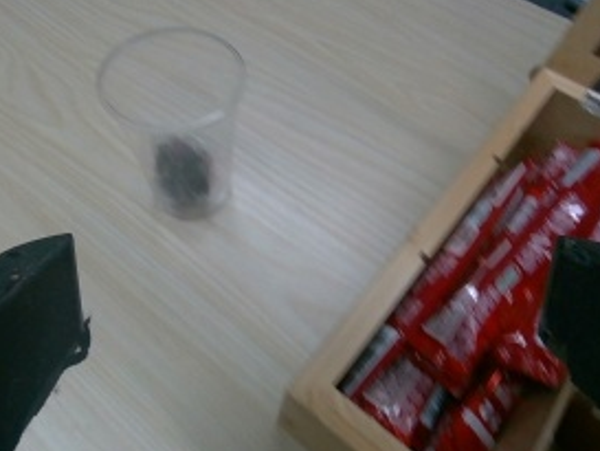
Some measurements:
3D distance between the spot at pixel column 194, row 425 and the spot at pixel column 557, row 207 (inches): 7.7
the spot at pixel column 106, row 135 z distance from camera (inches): 12.5
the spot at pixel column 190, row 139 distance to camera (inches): 8.5
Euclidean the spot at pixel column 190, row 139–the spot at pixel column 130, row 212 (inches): 3.8
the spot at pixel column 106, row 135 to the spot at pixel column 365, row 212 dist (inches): 7.2
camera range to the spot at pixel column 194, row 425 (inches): 9.2
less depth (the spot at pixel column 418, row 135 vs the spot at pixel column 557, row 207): spot at pixel column 557, row 207
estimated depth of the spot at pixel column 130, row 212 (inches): 11.4
